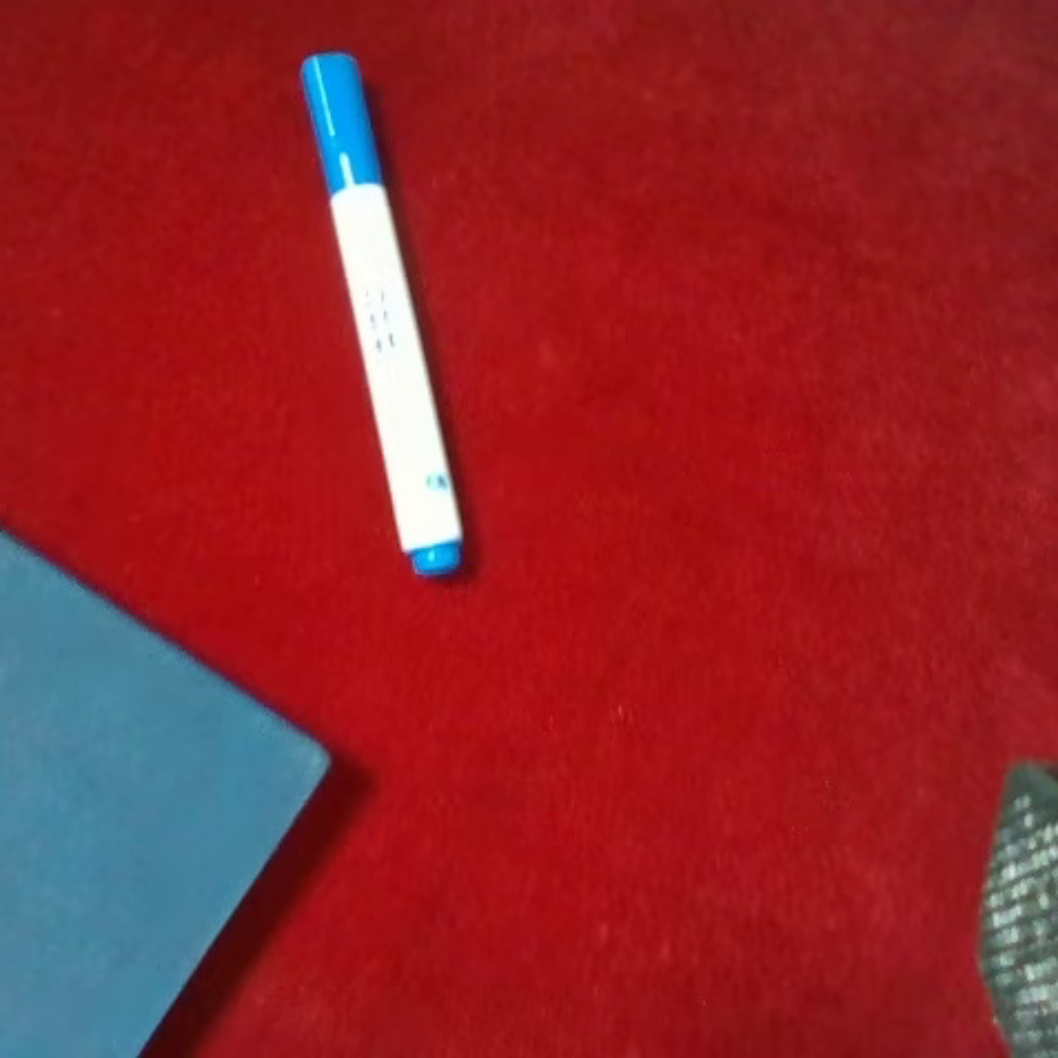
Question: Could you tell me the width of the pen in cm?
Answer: About 1.6 cm

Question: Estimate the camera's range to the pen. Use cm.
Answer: About 36.1 cm

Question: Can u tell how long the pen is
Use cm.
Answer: About 14.6 cm

